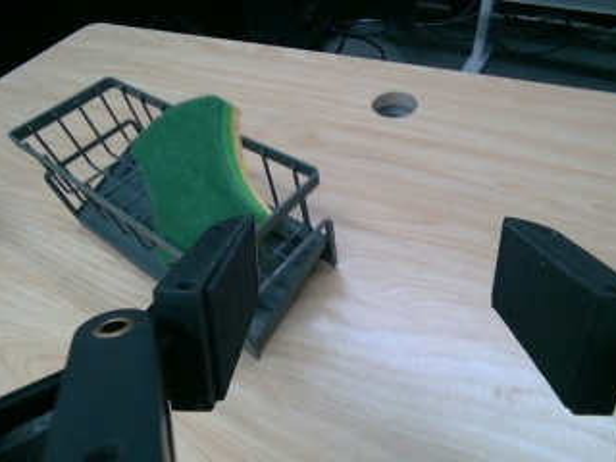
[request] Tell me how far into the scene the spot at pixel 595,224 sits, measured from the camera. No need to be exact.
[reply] 32 centimeters
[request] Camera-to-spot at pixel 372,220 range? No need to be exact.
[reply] 35 centimeters
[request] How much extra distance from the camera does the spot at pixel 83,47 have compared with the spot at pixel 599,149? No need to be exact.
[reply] 29 centimeters
